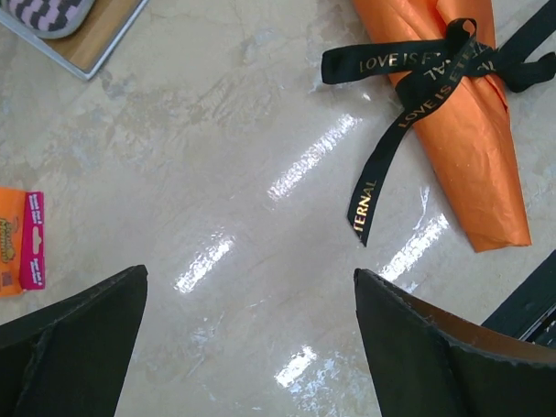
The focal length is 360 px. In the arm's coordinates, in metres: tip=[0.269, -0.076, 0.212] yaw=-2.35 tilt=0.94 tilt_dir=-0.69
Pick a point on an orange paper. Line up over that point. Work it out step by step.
Orange paper: at (467, 141)
Going straight down, the gripper lands at: (282, 259)
Gap right in the picture ≈ 0.156 m
Gap up in the picture ≈ 0.098 m
Picture right, in the arm's axes = (cos(yaw), sin(yaw)) = (cos(-2.35), sin(-2.35)) = (-0.703, -0.711)
Picture up, in the arm's axes = (-sin(yaw), cos(yaw)) = (0.711, -0.703)
Move = gap right · picture right + gap up · picture up = 0.156 · (-0.703, -0.711) + 0.098 · (0.711, -0.703) = (-0.040, -0.180) m
Target = tip + move = (0.269, -0.076) + (-0.040, -0.180) = (0.229, -0.256) m
Length of the move = √((-0.040)² + (-0.180)²) = 0.184 m
Lined up before moving (within 0.02 m)? 0.184 ≥ 0.02, so no
